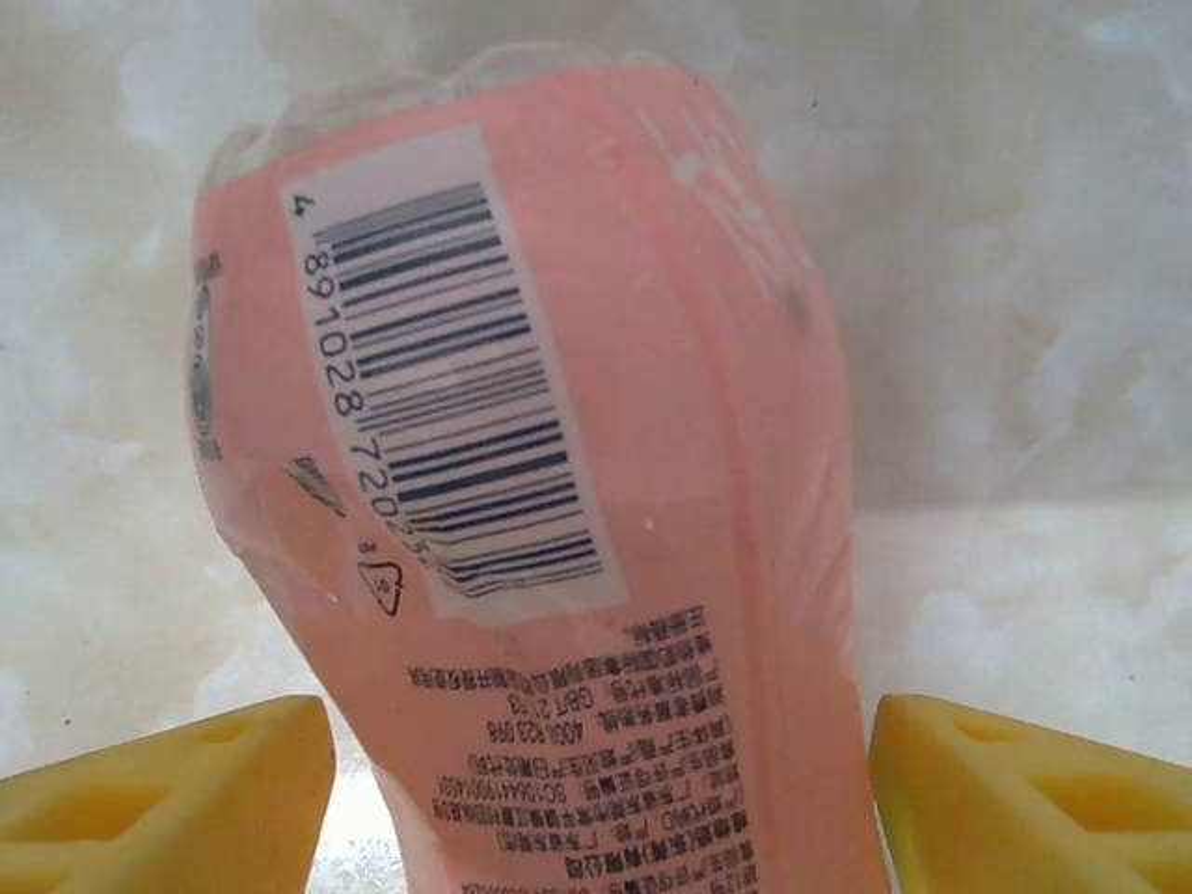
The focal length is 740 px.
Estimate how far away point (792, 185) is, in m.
0.113
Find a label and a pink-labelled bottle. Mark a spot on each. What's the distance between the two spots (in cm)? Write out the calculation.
Label: at (440, 377), depth: about 5.2 cm
Pink-labelled bottle: at (524, 451), depth: about 5.4 cm
Difference in the image plane: about 0.8 cm
Depth difference = 5.4 - 5.2 = 0.2 cm
Total distance = sqrt(difference in the image plane^2 + depth difference^2) = sqrt(0.8^2 + 0.2^2) = 0.8 cm
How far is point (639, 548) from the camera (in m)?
0.060
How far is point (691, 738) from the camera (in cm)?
6.5
